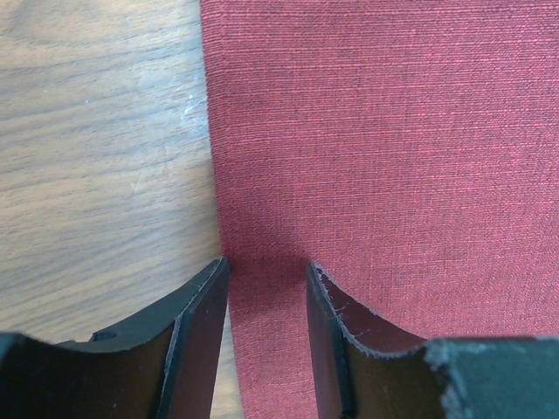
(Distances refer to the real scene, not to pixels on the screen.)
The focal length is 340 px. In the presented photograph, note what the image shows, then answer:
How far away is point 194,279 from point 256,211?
4.4cm

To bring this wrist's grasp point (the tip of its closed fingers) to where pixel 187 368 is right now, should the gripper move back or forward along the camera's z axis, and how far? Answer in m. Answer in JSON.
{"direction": "back", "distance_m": 0.065}

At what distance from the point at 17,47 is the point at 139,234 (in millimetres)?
82

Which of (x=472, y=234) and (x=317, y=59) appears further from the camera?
(x=472, y=234)

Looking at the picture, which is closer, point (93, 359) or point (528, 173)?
point (93, 359)

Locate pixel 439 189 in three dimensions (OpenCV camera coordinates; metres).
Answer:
(0.068, -0.010, 0.150)

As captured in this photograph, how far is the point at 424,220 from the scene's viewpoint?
154mm

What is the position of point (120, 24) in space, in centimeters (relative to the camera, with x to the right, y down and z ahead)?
(-6.1, -6.9, 12.4)

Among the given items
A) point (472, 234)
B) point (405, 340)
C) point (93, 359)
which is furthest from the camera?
point (472, 234)

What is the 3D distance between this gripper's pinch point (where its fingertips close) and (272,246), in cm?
1.1

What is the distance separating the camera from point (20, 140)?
0.441 feet

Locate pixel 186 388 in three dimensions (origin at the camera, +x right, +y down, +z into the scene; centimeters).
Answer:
(-2.4, 4.3, 8.2)

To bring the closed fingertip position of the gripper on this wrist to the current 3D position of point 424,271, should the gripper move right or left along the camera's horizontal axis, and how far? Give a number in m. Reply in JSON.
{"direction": "right", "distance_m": 0.075}

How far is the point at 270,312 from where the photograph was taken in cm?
16.4

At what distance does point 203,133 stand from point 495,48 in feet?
0.40

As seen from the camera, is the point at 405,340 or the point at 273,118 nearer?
the point at 405,340

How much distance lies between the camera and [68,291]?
155mm

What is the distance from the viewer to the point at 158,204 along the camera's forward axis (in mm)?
145

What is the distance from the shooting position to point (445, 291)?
0.545 feet

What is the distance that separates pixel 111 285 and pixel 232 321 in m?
0.06

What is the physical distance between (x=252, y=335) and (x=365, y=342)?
11.2 centimetres

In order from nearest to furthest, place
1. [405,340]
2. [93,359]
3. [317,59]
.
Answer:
[93,359] < [405,340] < [317,59]

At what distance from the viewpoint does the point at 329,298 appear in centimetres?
10.0

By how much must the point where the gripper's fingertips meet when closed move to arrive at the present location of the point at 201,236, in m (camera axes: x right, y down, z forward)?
(-0.029, -0.014, 0.002)

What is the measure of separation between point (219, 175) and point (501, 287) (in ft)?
0.48

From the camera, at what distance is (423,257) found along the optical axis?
6.29 inches

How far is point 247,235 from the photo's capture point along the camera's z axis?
151 mm
